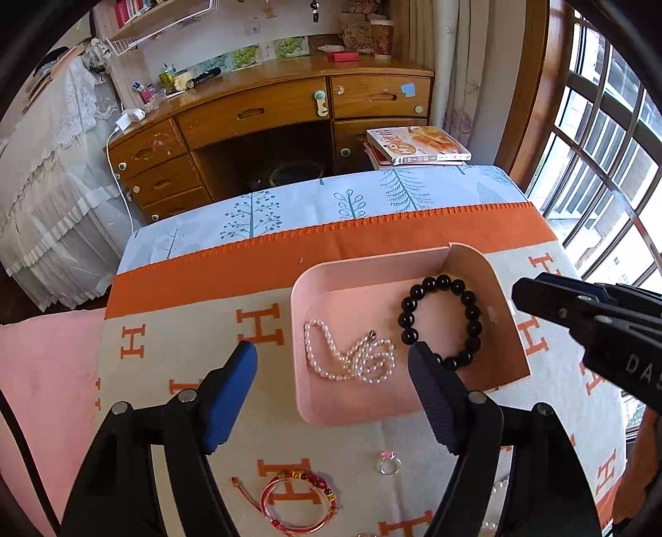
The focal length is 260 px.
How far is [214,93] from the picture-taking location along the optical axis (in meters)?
0.567

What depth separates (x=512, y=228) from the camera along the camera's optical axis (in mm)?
273

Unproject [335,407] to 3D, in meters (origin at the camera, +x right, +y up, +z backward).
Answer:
(0.005, -0.104, -0.191)

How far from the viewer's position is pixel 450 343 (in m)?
0.208

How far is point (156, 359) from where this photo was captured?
0.224 m

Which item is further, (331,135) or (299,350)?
(331,135)

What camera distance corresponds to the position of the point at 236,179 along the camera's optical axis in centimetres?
106.0

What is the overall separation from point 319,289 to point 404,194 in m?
0.185

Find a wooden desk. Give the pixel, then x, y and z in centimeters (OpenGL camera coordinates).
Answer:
(265, 112), at (-19.9, 52.3, -64.8)

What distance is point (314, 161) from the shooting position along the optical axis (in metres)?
1.090

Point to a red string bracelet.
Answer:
[298,502]

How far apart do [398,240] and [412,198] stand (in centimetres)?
8.1

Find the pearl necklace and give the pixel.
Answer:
(352, 357)

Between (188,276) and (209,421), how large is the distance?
0.257m

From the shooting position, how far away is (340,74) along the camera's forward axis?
564 millimetres

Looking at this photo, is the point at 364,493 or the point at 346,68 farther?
the point at 346,68

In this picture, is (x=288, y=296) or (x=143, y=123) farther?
(x=143, y=123)

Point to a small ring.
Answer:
[390,463]

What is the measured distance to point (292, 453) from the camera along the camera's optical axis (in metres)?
0.174

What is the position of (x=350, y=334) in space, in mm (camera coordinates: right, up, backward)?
(19, -49, -223)

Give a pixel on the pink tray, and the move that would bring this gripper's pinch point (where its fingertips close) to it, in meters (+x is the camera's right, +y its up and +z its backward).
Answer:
[397, 407], offset (0.057, -0.070, -0.056)

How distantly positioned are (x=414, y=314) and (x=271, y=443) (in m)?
0.173
